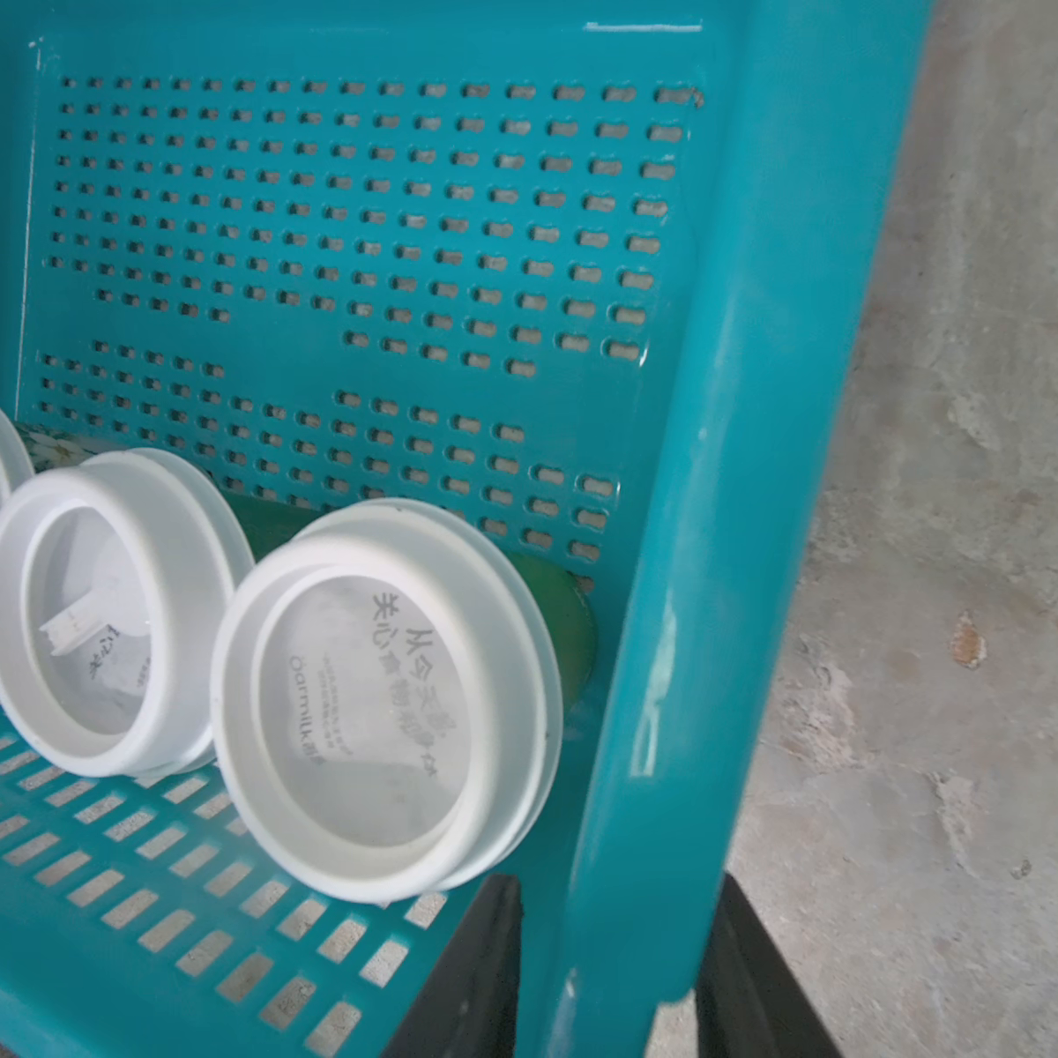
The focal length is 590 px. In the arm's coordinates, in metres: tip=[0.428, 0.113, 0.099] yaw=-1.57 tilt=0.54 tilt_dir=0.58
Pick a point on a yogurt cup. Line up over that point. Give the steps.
Yogurt cup: pixel (400, 663)
Going straight down, the gripper lands at: (612, 894)
Gap right in the image: about -0.050 m
Gap up in the image: about 0.029 m
Image right, in the arm's axes = (cos(yaw), sin(yaw)) = (cos(-1.57), sin(-1.57)) = (0.001, -1.000)
Image up, in the arm's axes = (-sin(yaw), cos(yaw)) = (1.000, 0.001)
Move = gap right * image right + gap up * image up = -0.050 * (0.001, -1.000) + 0.029 * (1.000, 0.001) = (0.029, 0.050) m
Target = tip + move = (0.428, 0.113) + (0.029, 0.050) = (0.457, 0.163) m
Length of the move = sqrt(0.029^2 + 0.050^2) = 0.058 m
Lined up to begin with (within 0.02 m)? 0.058 >= 0.02, so no
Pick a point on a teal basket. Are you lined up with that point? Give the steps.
Teal basket: pixel (453, 255)
Going straight down, the gripper lands at: (612, 894)
Gap right in the image: about -0.084 m
Gap up in the image: about 0.140 m
Image right, in the arm's axes = (cos(yaw), sin(yaw)) = (cos(-1.57), sin(-1.57)) = (0.001, -1.000)
Image up, in the arm's axes = (-sin(yaw), cos(yaw)) = (1.000, 0.001)
Move = gap right * image right + gap up * image up = -0.084 * (0.001, -1.000) + 0.140 * (1.000, 0.001) = (0.140, 0.084) m
Target = tip + move = (0.428, 0.113) + (0.140, 0.084) = (0.568, 0.197) m
Length of the move = sqrt(0.140^2 + 0.084^2) = 0.163 m
Lined up (within 0.02 m)? 0.163 >= 0.02, so no
